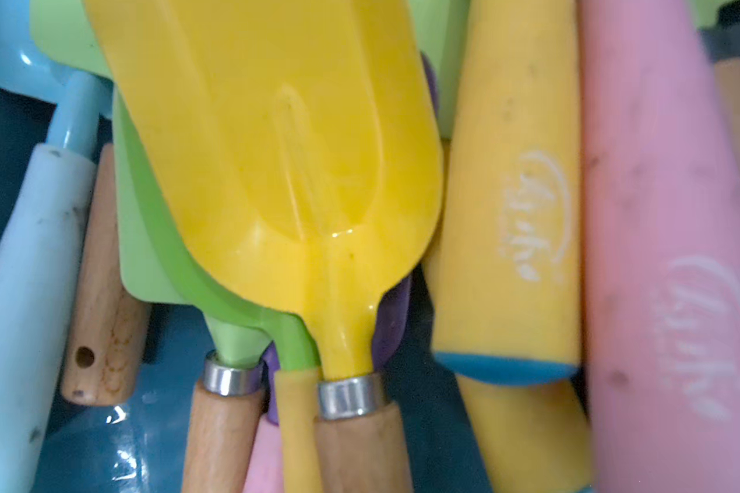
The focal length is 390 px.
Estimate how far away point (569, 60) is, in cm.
7.1
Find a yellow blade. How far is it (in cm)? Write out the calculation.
Location: (263, 61)
Endpoints: (160, 185), (432, 120)
Apparent size = √((432 - 160)² + (185 - 120)²) = 280 px
Actual size ≈ 6.4 cm
Distance = focal length × actual size / apparent size = 390 × 6.4 / 280 = 8.9 cm
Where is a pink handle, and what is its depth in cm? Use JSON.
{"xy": [706, 474], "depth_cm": 5.1}
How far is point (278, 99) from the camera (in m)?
0.09
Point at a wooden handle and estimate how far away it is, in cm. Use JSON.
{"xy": [112, 316], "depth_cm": 13.1}
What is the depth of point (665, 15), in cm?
6.7
